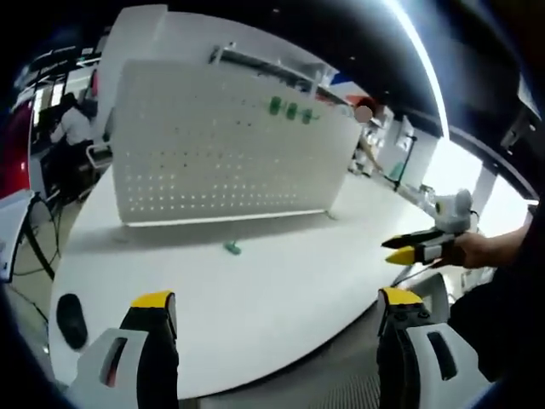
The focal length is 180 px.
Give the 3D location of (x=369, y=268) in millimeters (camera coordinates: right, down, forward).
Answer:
(274, 176, 458)

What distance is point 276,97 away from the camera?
36.0cm

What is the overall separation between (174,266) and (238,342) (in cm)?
19.1

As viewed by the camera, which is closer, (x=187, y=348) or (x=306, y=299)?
(x=187, y=348)

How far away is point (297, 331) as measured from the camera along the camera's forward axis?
261 millimetres

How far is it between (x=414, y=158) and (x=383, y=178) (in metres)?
3.144

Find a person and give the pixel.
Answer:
(72, 128)

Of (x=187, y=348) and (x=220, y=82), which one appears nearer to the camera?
(x=187, y=348)

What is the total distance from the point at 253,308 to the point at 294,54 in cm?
352.6

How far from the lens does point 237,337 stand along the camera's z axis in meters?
0.226

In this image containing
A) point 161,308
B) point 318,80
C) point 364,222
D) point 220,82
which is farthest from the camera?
point 318,80

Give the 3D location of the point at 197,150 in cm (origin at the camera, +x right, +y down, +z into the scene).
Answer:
(-16.5, -12.2, 34.3)

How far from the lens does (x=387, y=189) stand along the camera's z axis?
1670mm

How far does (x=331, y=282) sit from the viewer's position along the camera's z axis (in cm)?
38.5

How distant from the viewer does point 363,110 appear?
10.507ft

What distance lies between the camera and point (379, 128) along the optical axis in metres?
3.931

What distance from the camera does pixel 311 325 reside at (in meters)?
0.276

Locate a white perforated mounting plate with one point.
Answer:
(213, 144)

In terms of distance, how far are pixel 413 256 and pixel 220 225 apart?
1.432 feet

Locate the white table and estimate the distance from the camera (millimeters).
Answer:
(282,281), 356 millimeters
